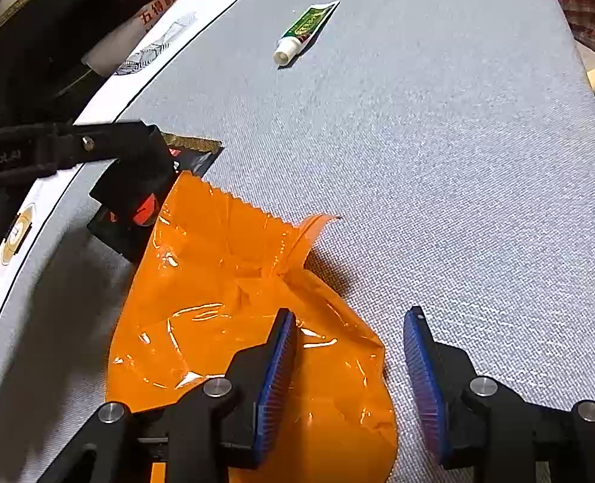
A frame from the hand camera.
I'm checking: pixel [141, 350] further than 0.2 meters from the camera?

no

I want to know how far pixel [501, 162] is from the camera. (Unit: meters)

around 0.148 meters

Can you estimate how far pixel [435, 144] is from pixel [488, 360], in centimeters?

around 10.7 centimeters

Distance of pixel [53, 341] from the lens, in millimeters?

around 190 millimeters

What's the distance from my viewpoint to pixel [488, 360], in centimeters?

around 11.2 centimeters

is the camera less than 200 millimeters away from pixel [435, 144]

yes

